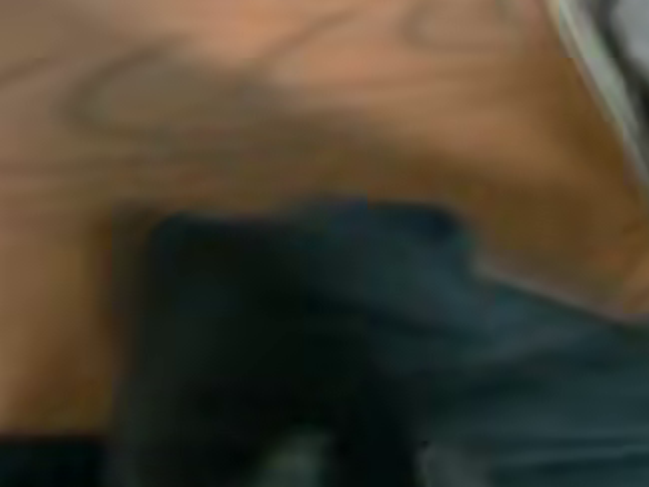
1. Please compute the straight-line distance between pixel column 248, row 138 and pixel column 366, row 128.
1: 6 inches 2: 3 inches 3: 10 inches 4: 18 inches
2: 3 inches
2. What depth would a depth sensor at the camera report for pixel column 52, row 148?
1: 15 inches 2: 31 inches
1: 15 inches
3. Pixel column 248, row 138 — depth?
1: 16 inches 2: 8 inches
1: 16 inches
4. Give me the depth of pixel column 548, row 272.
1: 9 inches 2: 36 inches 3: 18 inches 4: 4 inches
3: 18 inches
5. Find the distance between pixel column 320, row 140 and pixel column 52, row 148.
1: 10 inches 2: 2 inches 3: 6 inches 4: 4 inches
3: 6 inches
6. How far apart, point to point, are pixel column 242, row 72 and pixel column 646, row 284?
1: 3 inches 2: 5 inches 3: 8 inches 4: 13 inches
4: 13 inches
